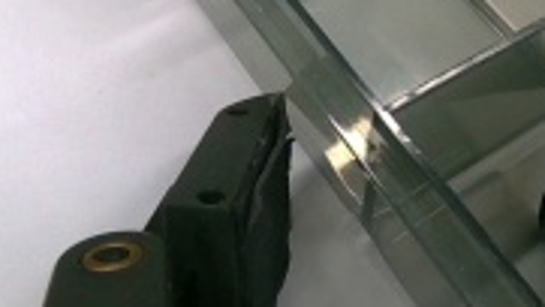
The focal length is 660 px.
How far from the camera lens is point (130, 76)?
0.415 feet

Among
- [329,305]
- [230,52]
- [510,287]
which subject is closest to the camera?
[510,287]

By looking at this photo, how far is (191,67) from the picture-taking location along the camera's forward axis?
12.7 centimetres

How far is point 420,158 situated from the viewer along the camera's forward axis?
6.0cm

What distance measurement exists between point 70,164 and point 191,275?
57 mm

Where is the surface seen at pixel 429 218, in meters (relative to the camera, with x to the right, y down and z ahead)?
(0.016, 0.007, 0.066)

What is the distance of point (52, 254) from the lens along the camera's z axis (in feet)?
0.366

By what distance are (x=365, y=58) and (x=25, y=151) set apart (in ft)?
0.205

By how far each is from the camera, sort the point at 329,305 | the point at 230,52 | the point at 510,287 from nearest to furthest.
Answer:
the point at 510,287
the point at 329,305
the point at 230,52

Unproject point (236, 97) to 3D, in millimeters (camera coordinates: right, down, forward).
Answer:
(-6, -10, 123)

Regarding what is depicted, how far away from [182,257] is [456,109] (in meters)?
0.035

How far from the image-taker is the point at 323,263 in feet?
0.352

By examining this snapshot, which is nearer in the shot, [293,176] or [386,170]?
[386,170]

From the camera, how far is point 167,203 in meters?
0.069

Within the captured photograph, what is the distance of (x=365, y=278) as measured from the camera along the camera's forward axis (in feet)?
0.346

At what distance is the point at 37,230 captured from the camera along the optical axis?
114 millimetres

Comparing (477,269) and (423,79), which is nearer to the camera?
(477,269)

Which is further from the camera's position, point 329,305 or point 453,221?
point 329,305

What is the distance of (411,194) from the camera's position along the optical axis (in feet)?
0.223

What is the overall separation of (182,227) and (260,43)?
36 mm

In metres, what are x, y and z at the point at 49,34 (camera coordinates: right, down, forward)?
(-0.041, -0.023, 0.132)

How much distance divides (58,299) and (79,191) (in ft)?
0.196
